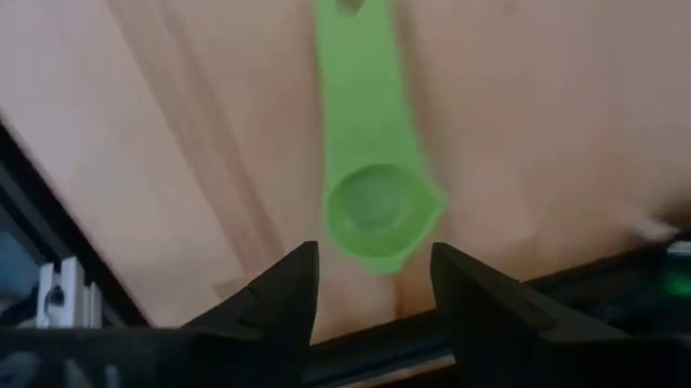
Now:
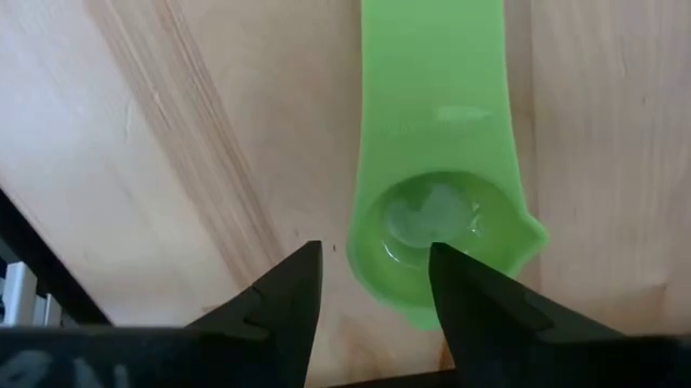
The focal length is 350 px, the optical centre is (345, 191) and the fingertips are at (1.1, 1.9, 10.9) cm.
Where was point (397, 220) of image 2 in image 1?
[352, 203]
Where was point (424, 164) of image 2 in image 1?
[364, 164]
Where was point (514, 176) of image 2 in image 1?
[418, 161]
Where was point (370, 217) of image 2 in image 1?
[332, 201]
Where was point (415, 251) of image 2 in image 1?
[366, 223]
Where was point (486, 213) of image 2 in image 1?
[406, 191]
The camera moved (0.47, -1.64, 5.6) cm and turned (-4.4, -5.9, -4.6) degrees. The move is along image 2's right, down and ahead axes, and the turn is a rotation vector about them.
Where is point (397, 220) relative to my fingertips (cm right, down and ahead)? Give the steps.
Match in image 1: (352, 203)
Lens distortion: small
Without the rotation = (352, 203) rotated by (4.4, 5.9, 4.6) degrees = (388, 178)
Shift in y = 178 - 220 = -42 px
Pixels from centre = 178 - 191 = -13 px
Depth = (focal length × move down - pixels from centre × move ahead) / shift = (350 × (-1.64) - (-13) × 5.6) / (-42) = (-574 - (-72.8)) / (-42) = -501.2 / (-42) = 11.9 cm
Right of the camera = (x - centre x) × depth / focal length = (397 - 345) × 11.9 / 350 = 1.8 cm
Down from the camera = (y - centre y) × depth / focal length = (220 - 191) × 11.9 / 350 = 1.0 cm
From the fingertips = (right, down, depth) - fingertips = (1.8, 1.0, 11.9) - (1.1, 1.9, 10.9) = (0.7, -0.9, 1.0) cm
Between the fingers? maybe
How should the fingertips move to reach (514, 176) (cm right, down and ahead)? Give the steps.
Match in image 1: (418, 161)
Lens distortion: small
Without the rotation = (418, 161) rotated by (4.4, 5.9, 4.6) degrees = (461, 140)
Shift in x = 461 - 514 = -53 px
Pixels from centre = 461 - 345 = 116 px
Depth = (focal length × move right - pixels from centre × move ahead) / shift = (350 × 0.47 - 116 × 5.6) / (-53) = (164.5 - 649.6) / (-53) = -485.1 / (-53) = 9.2 cm
Right of the camera = (x - centre x) × depth / focal length = (514 - 345) × 9.2 / 350 = 4.4 cm
Down from the camera = (y - centre y) × depth / focal length = (176 - 191) × 9.2 / 350 = -0.4 cm
From the fingertips = (right, down, depth) - fingertips = (4.4, -0.4, 9.2) - (1.1, 1.9, 10.9) = (3.3, -2.3, -1.7) cm
Between the fingers? no
